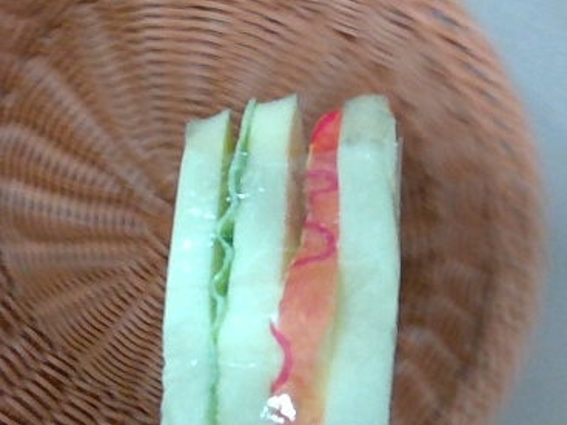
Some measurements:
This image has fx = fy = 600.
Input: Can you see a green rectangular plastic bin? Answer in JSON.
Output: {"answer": false}
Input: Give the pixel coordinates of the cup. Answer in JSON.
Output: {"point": null}
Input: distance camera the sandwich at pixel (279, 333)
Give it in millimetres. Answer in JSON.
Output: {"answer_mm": 116}
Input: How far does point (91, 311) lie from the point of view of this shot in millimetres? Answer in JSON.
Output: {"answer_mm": 309}
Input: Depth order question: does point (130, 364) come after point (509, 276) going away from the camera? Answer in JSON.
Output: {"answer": true}
